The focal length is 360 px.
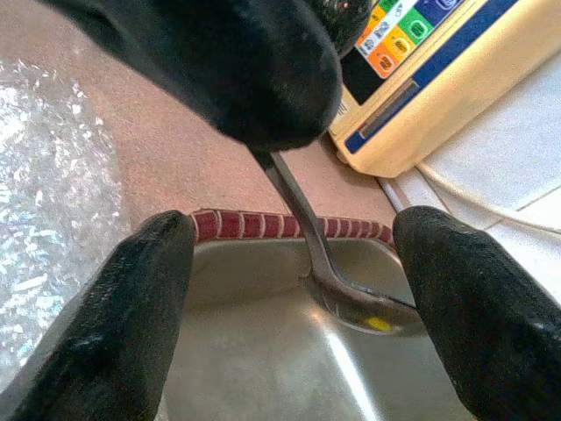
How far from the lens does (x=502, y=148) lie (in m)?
0.409

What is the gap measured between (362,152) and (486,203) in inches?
6.98

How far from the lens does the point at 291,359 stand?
37.2cm

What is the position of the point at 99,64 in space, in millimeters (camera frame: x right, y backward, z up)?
(-129, -248, 100)

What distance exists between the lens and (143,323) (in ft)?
0.208

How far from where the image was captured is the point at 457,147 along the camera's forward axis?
44.2cm

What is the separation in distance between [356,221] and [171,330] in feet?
0.952

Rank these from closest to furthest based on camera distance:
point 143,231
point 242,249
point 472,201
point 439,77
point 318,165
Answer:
1. point 143,231
2. point 242,249
3. point 439,77
4. point 318,165
5. point 472,201

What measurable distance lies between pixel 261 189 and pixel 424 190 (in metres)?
0.277

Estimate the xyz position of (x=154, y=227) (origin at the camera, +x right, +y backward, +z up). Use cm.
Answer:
(-3.0, -8.2, -0.5)

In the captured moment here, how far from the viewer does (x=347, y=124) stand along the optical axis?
36.3 centimetres

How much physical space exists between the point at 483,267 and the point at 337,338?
0.372 metres

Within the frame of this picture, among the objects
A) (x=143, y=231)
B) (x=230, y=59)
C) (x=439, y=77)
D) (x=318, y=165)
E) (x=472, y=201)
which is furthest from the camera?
(x=472, y=201)

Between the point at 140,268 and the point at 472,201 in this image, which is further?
the point at 472,201

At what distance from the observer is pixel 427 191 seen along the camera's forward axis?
46.3 centimetres

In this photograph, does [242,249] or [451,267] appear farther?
[242,249]

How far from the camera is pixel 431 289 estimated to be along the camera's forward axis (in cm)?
8.2

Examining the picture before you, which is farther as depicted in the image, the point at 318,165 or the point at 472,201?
the point at 472,201

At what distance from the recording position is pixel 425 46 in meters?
0.310

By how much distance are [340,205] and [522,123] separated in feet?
0.798

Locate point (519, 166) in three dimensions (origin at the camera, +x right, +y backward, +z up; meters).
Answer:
(0.275, -0.397, 0.044)

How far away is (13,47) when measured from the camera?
20.6 centimetres

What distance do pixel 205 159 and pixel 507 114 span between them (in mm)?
364
